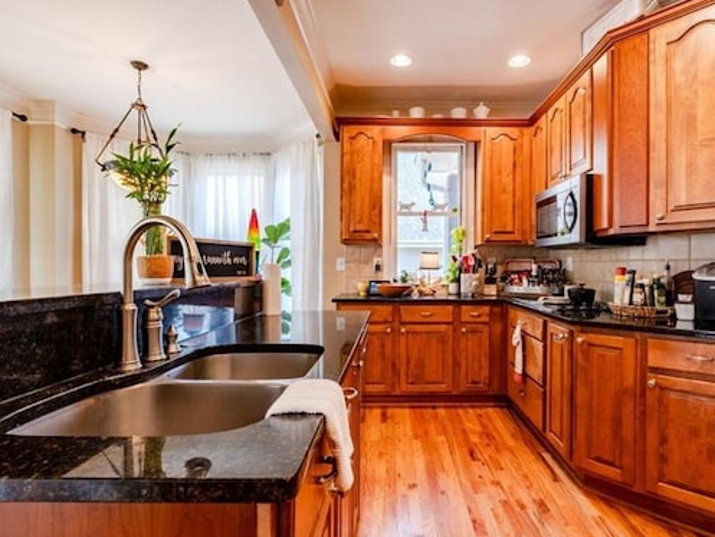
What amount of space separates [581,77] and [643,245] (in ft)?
3.72

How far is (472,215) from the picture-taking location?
410 centimetres

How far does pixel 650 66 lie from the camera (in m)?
2.19

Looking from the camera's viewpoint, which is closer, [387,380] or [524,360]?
[524,360]

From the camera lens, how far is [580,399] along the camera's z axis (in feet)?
7.23

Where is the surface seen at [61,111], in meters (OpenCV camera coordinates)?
(-2.69, -1.43, 4.34)

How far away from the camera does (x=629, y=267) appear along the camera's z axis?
9.09ft

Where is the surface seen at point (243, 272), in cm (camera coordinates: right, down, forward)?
(-62, 3, 251)

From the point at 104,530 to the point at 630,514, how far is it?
2232mm

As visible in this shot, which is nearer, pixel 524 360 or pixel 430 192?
pixel 524 360

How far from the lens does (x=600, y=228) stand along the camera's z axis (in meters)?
2.51

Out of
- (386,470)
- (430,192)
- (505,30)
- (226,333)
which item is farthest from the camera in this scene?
(430,192)

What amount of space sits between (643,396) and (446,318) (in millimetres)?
1689

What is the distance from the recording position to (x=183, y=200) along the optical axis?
5.14 meters

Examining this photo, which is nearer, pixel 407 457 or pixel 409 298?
pixel 407 457

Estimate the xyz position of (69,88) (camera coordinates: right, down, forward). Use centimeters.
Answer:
(-237, -149, 394)

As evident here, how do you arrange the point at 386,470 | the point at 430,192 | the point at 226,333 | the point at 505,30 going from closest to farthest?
the point at 226,333
the point at 386,470
the point at 505,30
the point at 430,192

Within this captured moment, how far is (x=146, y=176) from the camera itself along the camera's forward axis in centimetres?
170

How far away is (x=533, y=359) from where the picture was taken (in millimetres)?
2815

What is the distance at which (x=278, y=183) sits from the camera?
5091 mm

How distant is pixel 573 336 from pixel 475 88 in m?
2.56

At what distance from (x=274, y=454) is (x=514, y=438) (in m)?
2.67

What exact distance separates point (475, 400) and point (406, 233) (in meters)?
1.66
